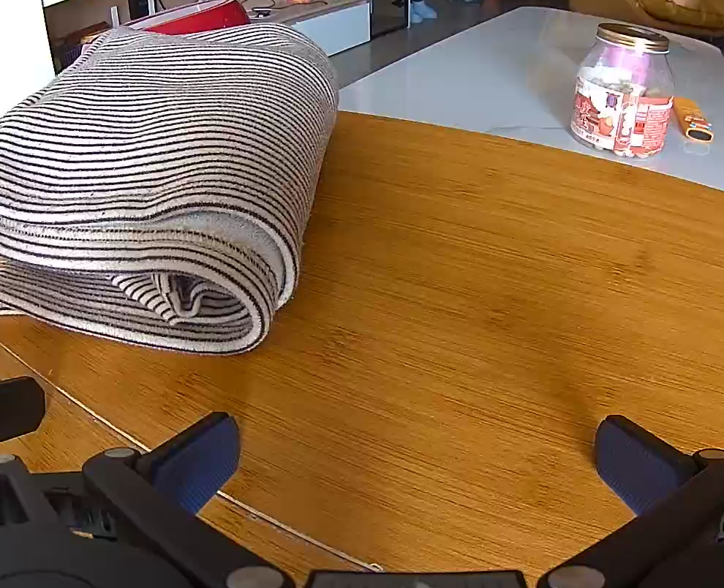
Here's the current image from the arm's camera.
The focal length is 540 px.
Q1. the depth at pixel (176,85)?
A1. 22.3 centimetres

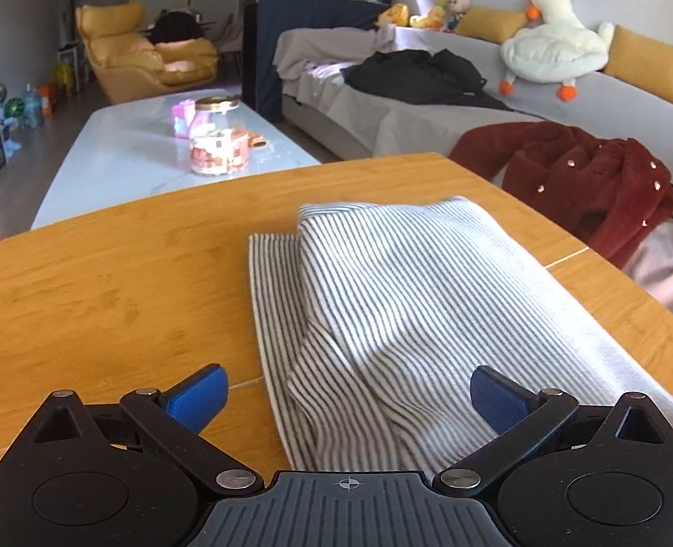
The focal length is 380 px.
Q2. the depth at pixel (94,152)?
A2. 82.2 centimetres

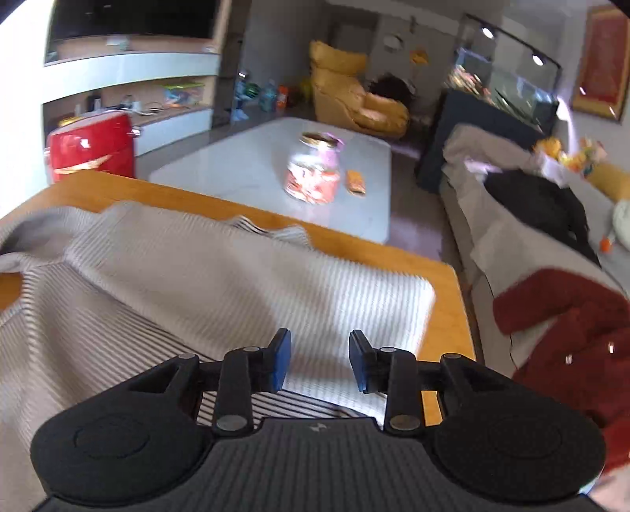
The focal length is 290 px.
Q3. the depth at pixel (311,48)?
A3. 199.1 centimetres

